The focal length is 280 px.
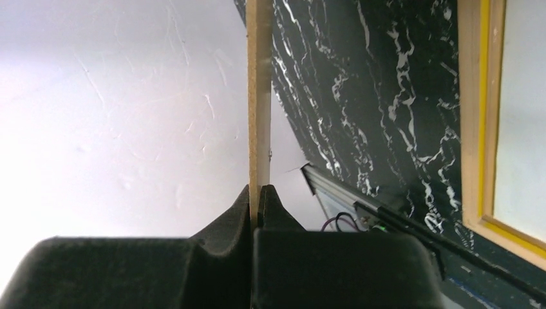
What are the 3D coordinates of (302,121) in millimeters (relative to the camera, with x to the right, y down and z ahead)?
(61, -75, 593)

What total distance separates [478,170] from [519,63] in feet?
0.32

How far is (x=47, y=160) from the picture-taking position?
54.4cm

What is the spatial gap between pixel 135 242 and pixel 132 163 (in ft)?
2.10

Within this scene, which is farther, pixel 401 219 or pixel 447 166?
pixel 401 219

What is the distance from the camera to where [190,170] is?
655mm

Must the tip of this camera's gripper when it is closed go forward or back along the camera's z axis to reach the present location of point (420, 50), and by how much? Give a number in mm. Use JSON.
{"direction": "forward", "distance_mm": 99}

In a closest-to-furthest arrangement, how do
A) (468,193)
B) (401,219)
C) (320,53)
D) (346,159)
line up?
(468,193) → (320,53) → (401,219) → (346,159)

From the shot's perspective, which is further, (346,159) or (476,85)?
(346,159)

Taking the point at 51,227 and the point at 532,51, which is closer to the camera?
the point at 532,51

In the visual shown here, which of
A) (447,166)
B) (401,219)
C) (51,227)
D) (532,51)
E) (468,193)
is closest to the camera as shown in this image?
(532,51)

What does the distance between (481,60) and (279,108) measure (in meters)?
0.50

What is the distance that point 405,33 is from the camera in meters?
0.25

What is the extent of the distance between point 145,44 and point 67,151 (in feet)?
0.87

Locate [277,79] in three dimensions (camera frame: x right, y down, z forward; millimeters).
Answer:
(9, -162, 581)

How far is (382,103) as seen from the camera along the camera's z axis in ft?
1.10

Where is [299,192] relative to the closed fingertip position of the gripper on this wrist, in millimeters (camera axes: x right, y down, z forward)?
(80, 80, 638)

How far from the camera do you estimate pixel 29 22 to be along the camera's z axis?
1.589 feet

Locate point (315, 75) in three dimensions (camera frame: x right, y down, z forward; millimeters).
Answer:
(65, -128, 438)

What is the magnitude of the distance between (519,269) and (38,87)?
0.77 metres

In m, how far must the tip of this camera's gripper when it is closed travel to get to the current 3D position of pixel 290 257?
0.12

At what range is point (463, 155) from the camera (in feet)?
0.81

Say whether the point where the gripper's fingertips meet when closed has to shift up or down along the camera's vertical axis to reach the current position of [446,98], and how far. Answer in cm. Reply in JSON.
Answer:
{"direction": "up", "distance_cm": 7.1}

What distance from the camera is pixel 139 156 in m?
0.61

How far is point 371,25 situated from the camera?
282mm

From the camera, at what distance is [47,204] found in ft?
1.85

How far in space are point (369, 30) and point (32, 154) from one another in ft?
2.06
